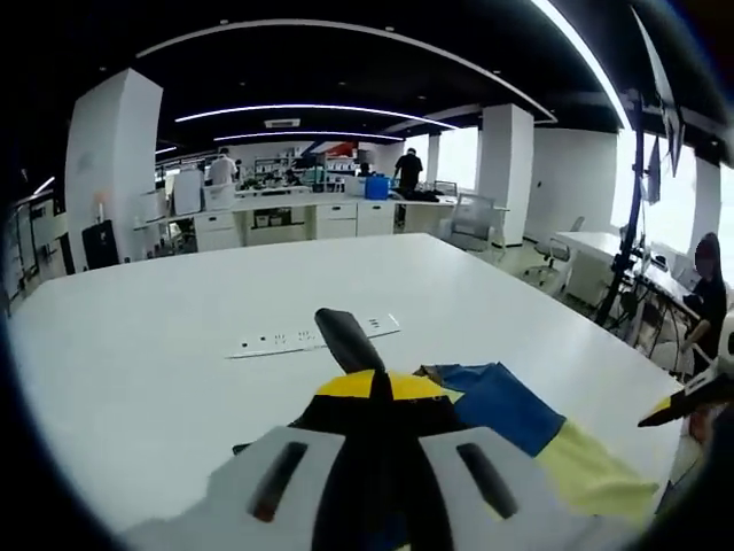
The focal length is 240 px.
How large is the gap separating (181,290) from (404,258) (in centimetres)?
66.2

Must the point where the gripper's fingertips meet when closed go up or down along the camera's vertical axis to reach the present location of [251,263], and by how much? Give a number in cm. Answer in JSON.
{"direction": "up", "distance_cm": 7.0}

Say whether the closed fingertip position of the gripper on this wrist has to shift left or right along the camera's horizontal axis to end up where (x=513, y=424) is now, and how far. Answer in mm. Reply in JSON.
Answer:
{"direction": "right", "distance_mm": 167}

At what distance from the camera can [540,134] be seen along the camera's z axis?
12.349 feet

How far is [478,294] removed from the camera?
1.811 feet

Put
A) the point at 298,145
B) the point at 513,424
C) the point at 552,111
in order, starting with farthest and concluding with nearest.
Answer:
1. the point at 298,145
2. the point at 552,111
3. the point at 513,424

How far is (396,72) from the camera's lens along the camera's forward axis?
2.994m

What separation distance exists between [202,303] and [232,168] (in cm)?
424.1

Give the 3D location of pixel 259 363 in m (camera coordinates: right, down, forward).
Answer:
(-0.175, 0.138, 0.310)

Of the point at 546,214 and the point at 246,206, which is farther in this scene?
the point at 546,214

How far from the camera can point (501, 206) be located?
12.980 ft

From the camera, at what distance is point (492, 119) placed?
3.722m

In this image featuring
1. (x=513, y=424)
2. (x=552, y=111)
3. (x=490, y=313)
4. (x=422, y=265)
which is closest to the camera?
(x=513, y=424)

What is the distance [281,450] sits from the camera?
1.97 inches

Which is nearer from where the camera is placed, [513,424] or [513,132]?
[513,424]

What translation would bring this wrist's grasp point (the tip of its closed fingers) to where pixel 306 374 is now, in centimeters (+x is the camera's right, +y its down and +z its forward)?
(-9.5, 9.4, 17.8)

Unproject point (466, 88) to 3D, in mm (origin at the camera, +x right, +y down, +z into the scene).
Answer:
(1628, -3321, 3309)

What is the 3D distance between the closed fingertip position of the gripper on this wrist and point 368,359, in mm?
3

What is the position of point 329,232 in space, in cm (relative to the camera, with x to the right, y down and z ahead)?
(-46.0, -36.0, 228.0)

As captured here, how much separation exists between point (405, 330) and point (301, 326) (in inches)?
7.28

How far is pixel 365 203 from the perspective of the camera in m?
2.341

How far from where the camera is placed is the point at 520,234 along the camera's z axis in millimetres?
4222

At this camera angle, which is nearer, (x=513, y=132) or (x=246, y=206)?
(x=246, y=206)

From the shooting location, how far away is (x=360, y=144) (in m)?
6.162

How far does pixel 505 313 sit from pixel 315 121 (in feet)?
22.640

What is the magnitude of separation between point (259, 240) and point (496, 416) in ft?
12.771

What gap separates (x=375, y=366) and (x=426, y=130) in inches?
276.99
